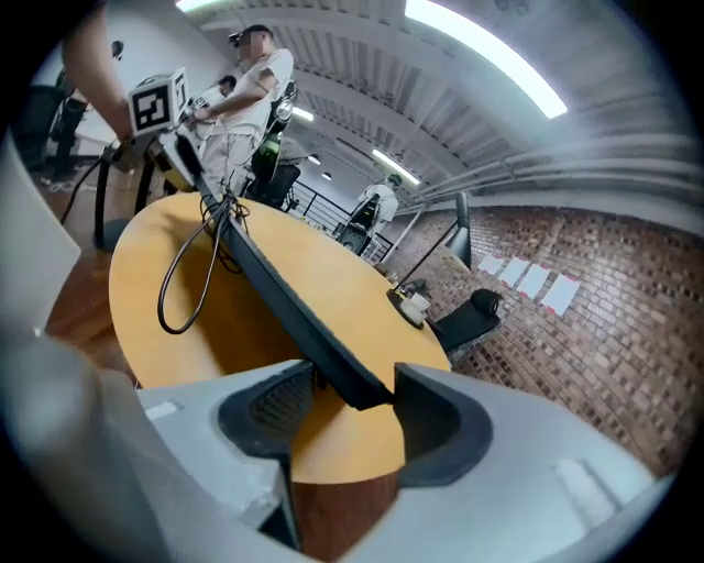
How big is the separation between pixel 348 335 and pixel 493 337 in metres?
1.57

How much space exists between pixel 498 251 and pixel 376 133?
12.167 ft

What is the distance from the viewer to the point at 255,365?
152mm

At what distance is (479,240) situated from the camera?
2.01 meters

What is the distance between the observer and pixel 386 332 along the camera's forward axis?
40.2cm

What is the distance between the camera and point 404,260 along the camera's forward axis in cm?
416.9

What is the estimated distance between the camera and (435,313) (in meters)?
2.07

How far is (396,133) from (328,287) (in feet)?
10.92

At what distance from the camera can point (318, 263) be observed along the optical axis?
1.677 feet

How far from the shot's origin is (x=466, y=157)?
2.22m

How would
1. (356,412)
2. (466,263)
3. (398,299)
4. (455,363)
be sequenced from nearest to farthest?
(356,412) < (466,263) < (398,299) < (455,363)

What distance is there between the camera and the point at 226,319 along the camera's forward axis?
0.17 meters

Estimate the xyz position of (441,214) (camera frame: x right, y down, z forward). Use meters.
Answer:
(2.148, -1.593, 3.633)

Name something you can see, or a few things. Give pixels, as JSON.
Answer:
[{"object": "cable", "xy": [182, 275]}, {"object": "keyboard", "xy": [292, 308]}]

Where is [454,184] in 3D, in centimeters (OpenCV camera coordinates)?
(198.8, -188.9, 270.5)

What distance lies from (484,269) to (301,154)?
2.65 metres

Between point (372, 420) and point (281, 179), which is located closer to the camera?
point (372, 420)

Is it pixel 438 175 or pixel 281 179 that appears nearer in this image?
pixel 281 179
